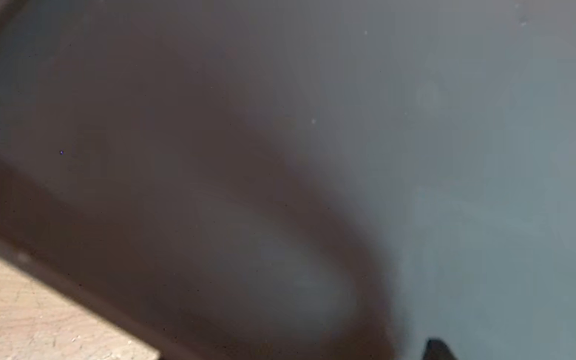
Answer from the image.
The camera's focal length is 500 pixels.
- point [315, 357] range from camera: 10.6 cm
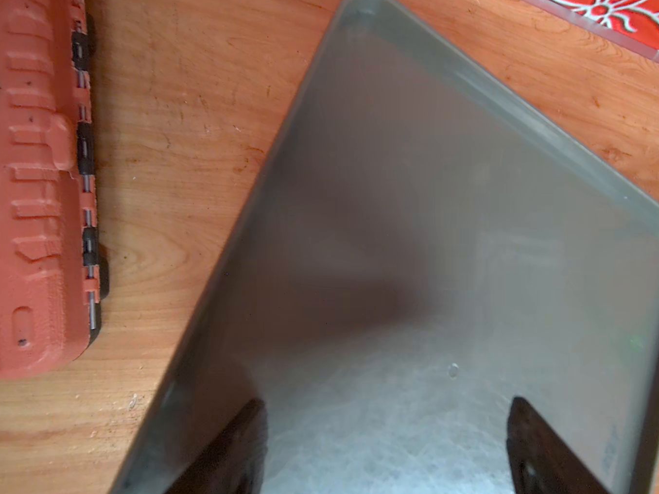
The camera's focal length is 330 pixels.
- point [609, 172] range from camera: 12.4 cm
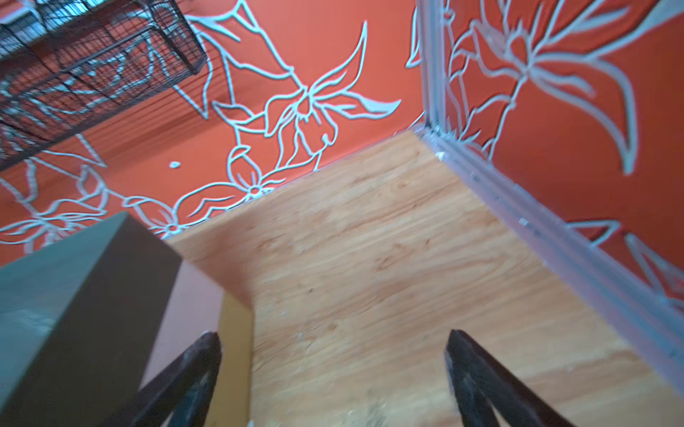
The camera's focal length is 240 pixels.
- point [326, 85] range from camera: 51.6 cm
